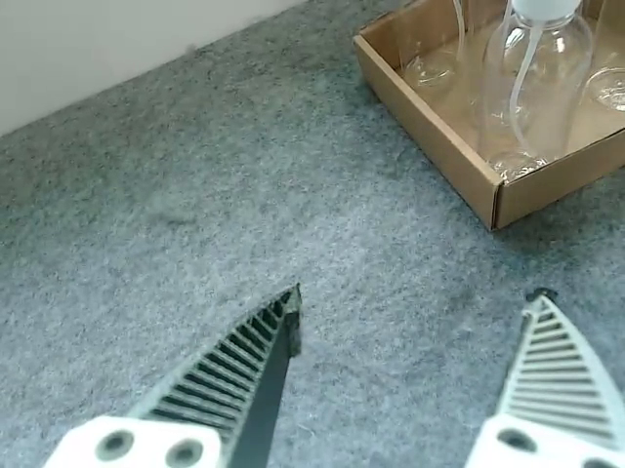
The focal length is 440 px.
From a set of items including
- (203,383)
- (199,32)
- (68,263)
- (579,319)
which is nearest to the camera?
(203,383)

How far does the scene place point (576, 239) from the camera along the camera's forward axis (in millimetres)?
224

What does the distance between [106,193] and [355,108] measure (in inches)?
7.84

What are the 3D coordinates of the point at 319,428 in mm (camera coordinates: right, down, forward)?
(4, 93, 211)

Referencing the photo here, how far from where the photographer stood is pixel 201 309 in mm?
264

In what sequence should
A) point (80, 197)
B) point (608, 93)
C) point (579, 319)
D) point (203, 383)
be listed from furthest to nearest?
1. point (80, 197)
2. point (608, 93)
3. point (579, 319)
4. point (203, 383)

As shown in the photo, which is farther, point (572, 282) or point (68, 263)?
point (68, 263)

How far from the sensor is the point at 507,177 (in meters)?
0.249

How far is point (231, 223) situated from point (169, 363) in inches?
3.69

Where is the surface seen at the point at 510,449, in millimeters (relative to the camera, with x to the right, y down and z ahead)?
(31, 34, 70)

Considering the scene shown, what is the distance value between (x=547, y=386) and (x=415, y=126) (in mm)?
201

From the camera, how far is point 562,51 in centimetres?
16.9

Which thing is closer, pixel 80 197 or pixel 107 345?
pixel 107 345

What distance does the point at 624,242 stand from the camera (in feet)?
0.711

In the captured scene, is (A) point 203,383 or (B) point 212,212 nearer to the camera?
(A) point 203,383

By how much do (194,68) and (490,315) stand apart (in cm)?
32.1

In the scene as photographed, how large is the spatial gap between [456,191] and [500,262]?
0.165 ft

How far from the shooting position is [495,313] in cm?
21.6

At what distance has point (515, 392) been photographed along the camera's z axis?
85mm

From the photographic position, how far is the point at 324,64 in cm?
34.8

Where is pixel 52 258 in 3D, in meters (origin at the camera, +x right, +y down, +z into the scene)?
(-0.188, 0.019, 0.320)

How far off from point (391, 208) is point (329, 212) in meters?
0.038

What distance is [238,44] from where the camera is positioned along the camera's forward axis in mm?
394
